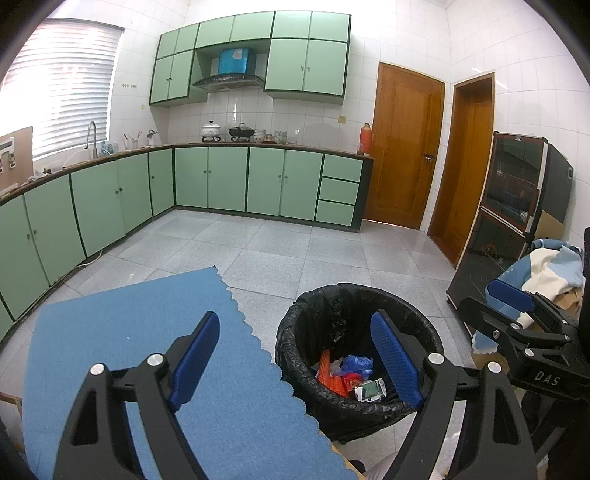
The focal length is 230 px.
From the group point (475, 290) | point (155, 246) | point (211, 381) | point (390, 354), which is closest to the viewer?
point (390, 354)

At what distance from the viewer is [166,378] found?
0.062 metres

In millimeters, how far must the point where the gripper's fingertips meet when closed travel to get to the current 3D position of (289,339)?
275

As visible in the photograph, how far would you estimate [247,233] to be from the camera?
1.971 m

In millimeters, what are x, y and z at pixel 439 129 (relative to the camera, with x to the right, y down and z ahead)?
(1731, -1445, 1997)

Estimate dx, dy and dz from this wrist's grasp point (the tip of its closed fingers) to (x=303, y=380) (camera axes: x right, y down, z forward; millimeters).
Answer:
(13, 165, 176)

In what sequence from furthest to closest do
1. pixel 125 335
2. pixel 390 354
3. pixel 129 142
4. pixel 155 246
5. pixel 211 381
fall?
1. pixel 129 142
2. pixel 155 246
3. pixel 125 335
4. pixel 211 381
5. pixel 390 354

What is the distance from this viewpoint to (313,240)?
1.967 m

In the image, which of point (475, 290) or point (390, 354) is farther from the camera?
point (475, 290)

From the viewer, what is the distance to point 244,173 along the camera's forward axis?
210.2 cm

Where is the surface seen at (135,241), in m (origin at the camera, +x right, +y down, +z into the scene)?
(-1.411, -0.085, 1.636)

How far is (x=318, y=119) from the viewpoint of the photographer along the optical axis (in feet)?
7.255

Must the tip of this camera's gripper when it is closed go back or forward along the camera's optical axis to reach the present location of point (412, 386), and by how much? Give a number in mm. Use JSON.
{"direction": "back", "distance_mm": 64}

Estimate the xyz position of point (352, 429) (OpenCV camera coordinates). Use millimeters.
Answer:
(96, 300, 282)

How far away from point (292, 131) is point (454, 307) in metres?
2.340

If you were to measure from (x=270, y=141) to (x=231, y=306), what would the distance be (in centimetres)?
201.9

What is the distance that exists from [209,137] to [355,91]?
1.716m

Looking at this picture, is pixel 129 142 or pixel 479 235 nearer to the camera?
pixel 479 235

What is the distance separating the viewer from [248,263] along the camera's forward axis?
1553 mm

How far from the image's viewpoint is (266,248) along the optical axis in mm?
1760

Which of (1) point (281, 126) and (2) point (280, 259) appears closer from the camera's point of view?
(2) point (280, 259)

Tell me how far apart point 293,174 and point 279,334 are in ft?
6.060

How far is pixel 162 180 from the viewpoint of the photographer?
79.68 inches

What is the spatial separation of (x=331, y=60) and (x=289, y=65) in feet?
1.333

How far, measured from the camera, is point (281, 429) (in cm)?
24.1

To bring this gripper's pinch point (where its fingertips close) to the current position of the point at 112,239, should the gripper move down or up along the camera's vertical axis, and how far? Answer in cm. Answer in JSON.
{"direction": "up", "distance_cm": 13.2}

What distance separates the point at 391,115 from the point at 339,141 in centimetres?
70.5
